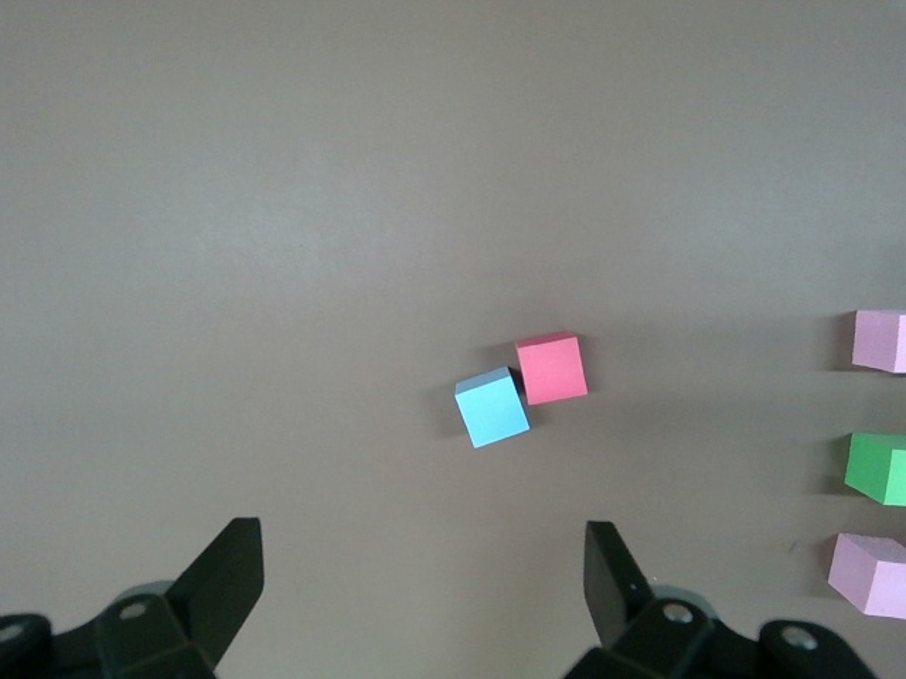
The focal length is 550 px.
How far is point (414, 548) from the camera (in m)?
0.637
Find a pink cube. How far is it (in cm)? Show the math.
Position in the image: (869, 565)
Edge pixels: (865, 613), (874, 538)
Size in pixels = √((874 − 865)² + (613 − 538)²) = 76 px
Physical size ≈ 8.4 cm
Depth = focal length × physical size / size in pixels = 550 × 8.4 / 76 = 60.8 cm
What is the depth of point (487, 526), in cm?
63.2
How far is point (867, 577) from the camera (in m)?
0.578
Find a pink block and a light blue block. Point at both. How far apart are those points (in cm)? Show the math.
Pink block: at (548, 357), depth ≈ 54.5 cm
Light blue block: at (489, 402), depth ≈ 55.2 cm
Difference across the image ≈ 7.4 cm
Depth difference = 55.2 − 54.5 = 0.7 cm
Straight-line distance = √(difference across the image² + depth difference²) = √(7.4² + 0.7²) = 7.4 cm
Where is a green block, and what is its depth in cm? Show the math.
Position in the image: (875, 470)
Edge pixels: (874, 500), (879, 435)
Size in pixels = √((879 − 874)² + (500 − 435)²) = 65 px
Physical size ≈ 7.0 cm
Depth = focal length × physical size / size in pixels = 550 × 7.0 / 65 = 59.2 cm
